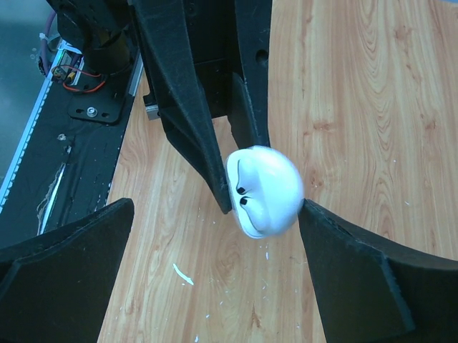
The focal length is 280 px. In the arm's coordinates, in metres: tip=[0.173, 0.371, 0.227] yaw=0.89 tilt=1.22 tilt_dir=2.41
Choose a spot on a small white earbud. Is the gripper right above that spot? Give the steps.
Small white earbud: pixel (265, 181)
Where the gripper would land: (199, 242)
Gap right in the image: about 0.023 m
Gap up in the image: about 0.008 m
Image right, in the arm's axes = (cos(yaw), sin(yaw)) = (cos(0.89), sin(0.89)) = (0.629, 0.777)
Image up, in the arm's axes = (-sin(yaw), cos(yaw)) = (-0.777, 0.629)
Move = gap right * image right + gap up * image up = 0.023 * (0.629, 0.777) + 0.008 * (-0.777, 0.629) = (0.008, 0.023) m
Target = tip + move = (0.173, 0.371) + (0.008, 0.023) = (0.181, 0.394) m
Distance to move = sqrt(0.008^2 + 0.023^2) = 0.024 m
Lined up (within 0.02 m)? 0.024 >= 0.02, so no
